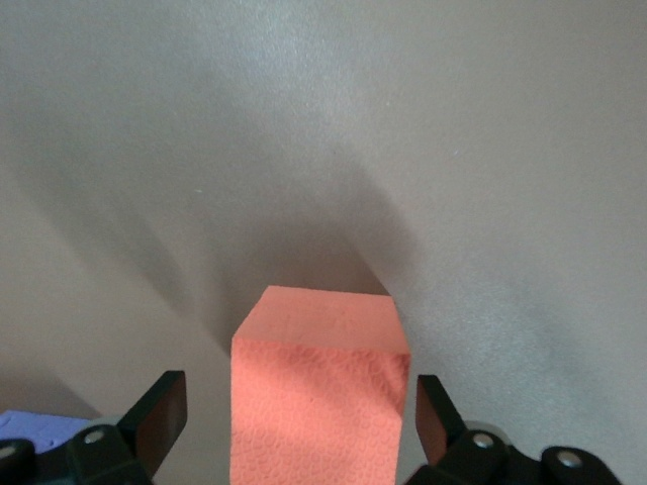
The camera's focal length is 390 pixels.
Question: Does a tool sliding straight from the pink block @ (321, 358) to the purple block @ (45, 429) move toward the image's left edge?
Answer: yes

Question: Split the photo with one vertical cut so the pink block @ (321, 358) and the purple block @ (45, 429) land in different parts: is the pink block @ (321, 358) in the right or left part?
Answer: right

Question: Pulled directly away from the camera, would the pink block @ (321, 358) lead the way ahead of the purple block @ (45, 429)?
Answer: no

